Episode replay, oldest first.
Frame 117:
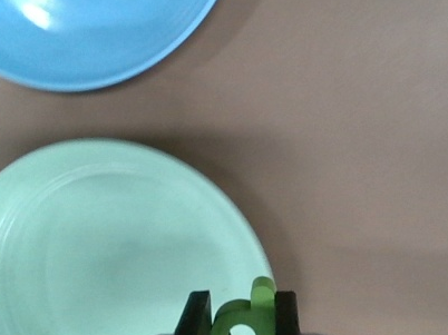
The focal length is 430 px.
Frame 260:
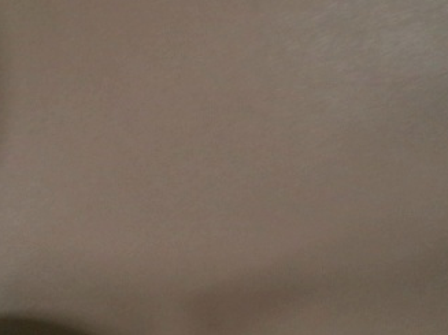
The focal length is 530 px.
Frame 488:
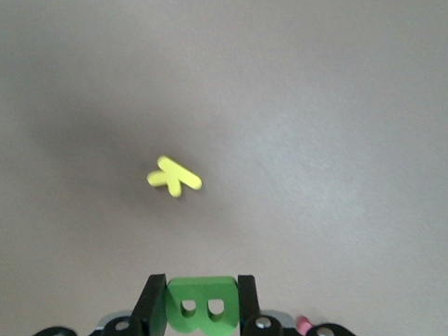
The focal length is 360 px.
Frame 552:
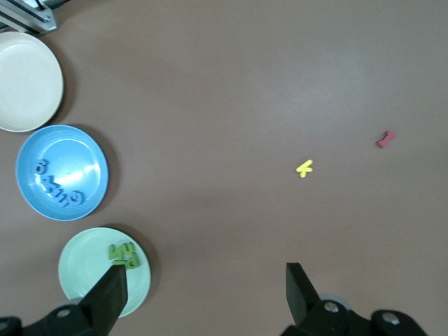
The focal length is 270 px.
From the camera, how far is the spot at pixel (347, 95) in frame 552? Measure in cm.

51.7 cm

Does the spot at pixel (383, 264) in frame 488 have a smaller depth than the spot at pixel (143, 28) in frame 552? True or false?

true

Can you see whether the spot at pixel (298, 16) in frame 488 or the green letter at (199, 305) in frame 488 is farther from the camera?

the spot at pixel (298, 16) in frame 488

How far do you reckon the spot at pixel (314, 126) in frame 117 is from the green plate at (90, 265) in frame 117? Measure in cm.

16.7 cm

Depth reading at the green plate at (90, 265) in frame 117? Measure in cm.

28.7 cm

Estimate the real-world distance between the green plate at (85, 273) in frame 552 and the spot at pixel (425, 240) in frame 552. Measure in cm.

71.0 cm

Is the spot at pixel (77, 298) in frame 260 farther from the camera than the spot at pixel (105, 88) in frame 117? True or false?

false

